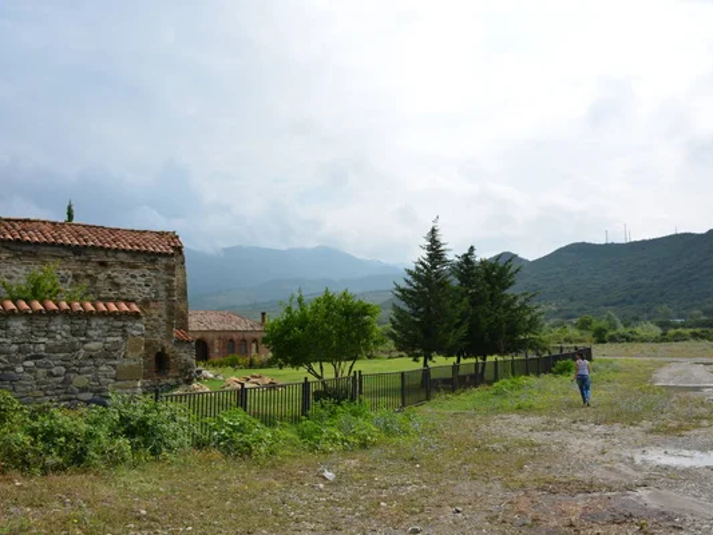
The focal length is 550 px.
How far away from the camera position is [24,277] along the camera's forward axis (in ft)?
62.0

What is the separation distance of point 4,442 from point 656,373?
32993mm

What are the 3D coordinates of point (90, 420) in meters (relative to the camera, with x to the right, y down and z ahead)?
(-4.53, 2.61, 9.49)

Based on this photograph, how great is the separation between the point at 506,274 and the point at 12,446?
28554 mm

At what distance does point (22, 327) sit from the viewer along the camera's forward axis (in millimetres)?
9820

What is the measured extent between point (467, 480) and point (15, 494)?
652 cm

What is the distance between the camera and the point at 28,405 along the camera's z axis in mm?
9722

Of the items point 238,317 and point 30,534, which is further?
point 238,317

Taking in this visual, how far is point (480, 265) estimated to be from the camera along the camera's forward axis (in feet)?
106

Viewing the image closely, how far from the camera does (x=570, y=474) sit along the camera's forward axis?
30.6 ft

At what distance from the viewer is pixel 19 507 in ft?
22.4

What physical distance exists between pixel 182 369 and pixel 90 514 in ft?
54.3

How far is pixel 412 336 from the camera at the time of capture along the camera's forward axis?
27004 mm

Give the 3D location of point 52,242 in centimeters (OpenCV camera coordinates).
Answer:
(-1072, -87, 1969)

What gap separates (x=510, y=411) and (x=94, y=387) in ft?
41.1

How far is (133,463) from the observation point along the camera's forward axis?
29.7 feet

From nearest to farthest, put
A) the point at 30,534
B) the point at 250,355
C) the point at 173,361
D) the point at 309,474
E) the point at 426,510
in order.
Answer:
the point at 30,534
the point at 426,510
the point at 309,474
the point at 173,361
the point at 250,355

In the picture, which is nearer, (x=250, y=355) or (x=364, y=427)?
(x=364, y=427)

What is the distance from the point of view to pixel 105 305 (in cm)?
1081

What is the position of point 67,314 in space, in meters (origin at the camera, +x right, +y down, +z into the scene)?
(-5.32, 0.88, 10.28)

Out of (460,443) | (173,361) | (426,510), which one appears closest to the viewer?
(426,510)

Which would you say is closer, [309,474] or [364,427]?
[309,474]

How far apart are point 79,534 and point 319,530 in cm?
266
